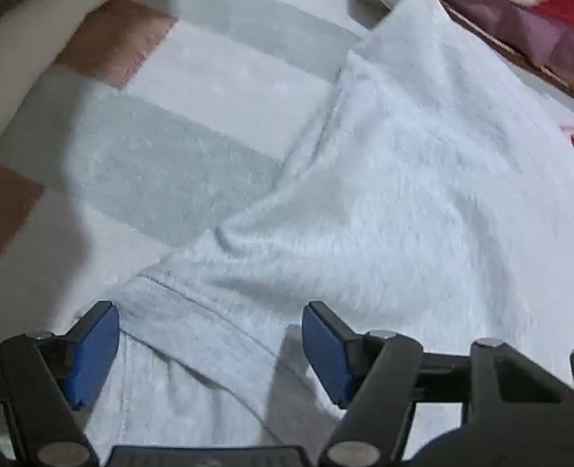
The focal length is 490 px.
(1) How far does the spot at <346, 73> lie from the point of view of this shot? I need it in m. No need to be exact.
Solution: Approx. 0.28 metres.
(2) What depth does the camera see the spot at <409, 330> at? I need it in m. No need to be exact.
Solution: Approx. 0.21 metres.
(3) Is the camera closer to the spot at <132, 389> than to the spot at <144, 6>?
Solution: Yes.
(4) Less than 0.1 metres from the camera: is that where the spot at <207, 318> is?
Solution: No.
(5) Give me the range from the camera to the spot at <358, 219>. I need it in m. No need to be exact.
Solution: Approx. 0.23 metres.
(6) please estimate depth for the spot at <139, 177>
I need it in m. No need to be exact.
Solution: Approx. 0.20 metres.
